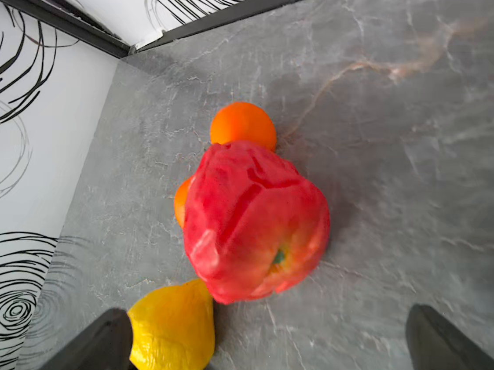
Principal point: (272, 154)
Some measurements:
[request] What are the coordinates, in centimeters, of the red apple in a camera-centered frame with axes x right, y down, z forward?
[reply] (-0.4, 2.3, 12.1)
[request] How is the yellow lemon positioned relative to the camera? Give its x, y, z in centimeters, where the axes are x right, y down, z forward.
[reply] (-5.3, 10.2, 16.5)
